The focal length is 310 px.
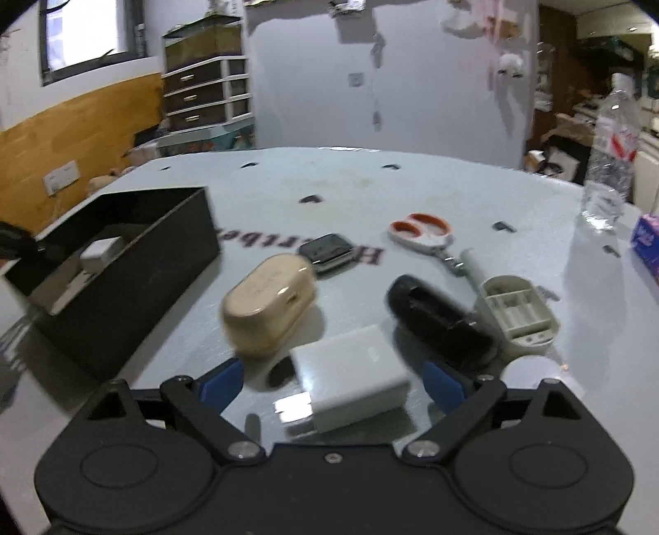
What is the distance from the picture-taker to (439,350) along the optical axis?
0.16 m

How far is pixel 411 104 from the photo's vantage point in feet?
3.24

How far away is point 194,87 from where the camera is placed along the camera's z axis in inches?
37.06

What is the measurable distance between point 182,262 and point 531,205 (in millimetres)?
429

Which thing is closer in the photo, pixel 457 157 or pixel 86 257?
pixel 86 257

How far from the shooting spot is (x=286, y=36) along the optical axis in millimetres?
926

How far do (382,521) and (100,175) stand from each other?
4.957ft

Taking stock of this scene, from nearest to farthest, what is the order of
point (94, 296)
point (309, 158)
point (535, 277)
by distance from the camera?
point (94, 296), point (535, 277), point (309, 158)

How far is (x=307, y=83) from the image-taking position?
1.05 m

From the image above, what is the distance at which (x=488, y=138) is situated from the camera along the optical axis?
966 millimetres

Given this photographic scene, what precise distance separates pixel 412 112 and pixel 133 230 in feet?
3.47

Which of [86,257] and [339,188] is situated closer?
[86,257]

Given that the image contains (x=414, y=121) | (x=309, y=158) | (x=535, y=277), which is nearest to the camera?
(x=535, y=277)

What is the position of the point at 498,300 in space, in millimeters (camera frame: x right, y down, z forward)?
(112, 10, 190)

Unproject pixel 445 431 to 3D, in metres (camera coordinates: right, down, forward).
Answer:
(0.025, 0.033, 0.061)

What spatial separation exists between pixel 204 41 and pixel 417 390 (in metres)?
1.35

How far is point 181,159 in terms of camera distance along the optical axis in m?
0.65

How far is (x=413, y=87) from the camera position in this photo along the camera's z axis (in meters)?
0.94

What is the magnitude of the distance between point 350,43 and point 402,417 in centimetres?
123.8

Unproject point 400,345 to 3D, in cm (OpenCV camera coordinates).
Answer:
(4.1, 3.9, 19.2)

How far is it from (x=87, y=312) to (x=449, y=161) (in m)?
0.55

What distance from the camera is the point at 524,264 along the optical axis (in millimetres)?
252
